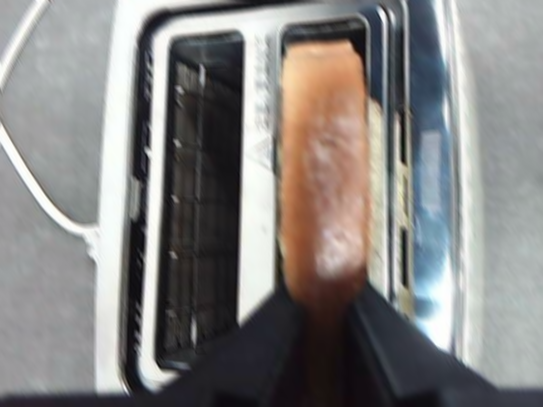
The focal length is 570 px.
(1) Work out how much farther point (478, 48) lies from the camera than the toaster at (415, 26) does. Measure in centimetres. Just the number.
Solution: 16.6
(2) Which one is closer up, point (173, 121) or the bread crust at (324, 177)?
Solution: bread crust at (324, 177)
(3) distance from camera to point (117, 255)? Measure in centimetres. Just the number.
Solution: 25.4
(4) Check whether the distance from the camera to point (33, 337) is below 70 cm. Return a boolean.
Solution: true
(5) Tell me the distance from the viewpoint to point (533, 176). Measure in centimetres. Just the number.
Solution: 35.8
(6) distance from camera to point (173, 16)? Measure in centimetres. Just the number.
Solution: 25.1
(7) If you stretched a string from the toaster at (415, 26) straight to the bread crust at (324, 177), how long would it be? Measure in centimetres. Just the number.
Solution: 13.3
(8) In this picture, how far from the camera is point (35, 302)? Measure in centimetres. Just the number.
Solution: 51.4
